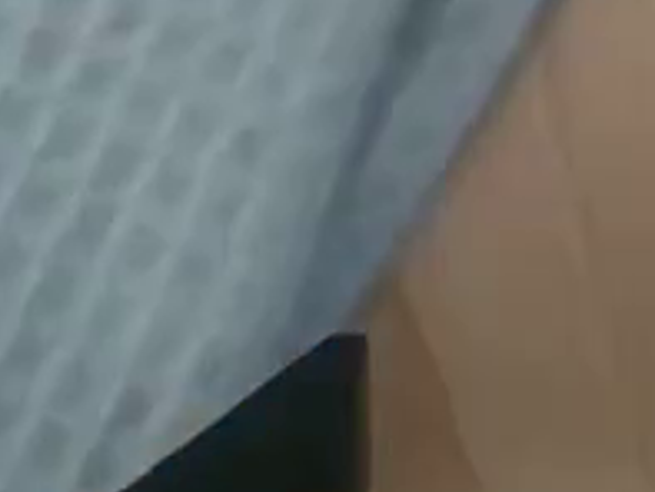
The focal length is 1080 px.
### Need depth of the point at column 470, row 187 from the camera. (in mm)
129 millimeters

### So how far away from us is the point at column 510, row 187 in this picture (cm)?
12.7 centimeters

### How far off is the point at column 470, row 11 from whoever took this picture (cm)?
12.6 centimeters

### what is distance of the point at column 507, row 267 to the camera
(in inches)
5.0 inches

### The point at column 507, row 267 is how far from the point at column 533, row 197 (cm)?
0.9 centimeters

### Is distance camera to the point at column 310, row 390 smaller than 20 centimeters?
yep

